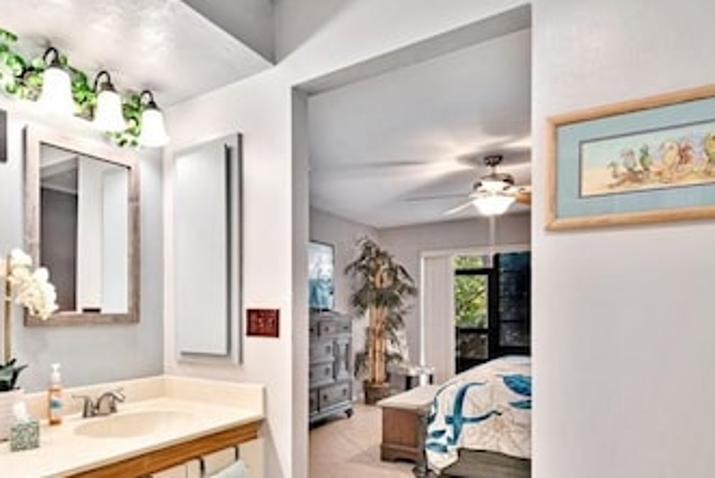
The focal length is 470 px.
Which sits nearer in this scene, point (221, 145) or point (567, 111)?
point (567, 111)

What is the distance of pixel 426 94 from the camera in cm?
309

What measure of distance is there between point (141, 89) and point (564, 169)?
1709mm

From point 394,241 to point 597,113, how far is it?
19.0 ft

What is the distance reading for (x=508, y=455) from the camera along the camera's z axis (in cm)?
327

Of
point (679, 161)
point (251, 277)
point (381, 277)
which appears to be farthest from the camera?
point (381, 277)

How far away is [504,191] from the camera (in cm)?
409

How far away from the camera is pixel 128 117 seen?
200 cm

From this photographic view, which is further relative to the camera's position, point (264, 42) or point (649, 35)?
point (264, 42)

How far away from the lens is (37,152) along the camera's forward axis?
5.35 feet

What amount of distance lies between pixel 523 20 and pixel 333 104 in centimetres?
145

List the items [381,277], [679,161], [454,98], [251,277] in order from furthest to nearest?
1. [381,277]
2. [454,98]
3. [251,277]
4. [679,161]

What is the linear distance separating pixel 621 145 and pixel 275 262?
1156 millimetres

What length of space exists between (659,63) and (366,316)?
5.46 metres

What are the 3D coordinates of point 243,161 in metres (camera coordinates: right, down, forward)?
(-0.55, -0.34, 2.10)

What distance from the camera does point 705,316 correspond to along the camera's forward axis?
1.45m

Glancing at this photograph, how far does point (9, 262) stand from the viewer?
1.38m

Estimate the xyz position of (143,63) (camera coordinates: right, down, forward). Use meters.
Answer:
(-0.91, -0.72, 1.87)

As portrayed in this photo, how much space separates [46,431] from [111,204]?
1035 mm

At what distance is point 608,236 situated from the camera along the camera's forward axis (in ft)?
5.11

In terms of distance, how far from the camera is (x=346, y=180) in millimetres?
4762

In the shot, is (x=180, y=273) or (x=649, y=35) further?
(x=180, y=273)

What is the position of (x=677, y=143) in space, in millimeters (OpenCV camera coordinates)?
(756, -214, 1528)
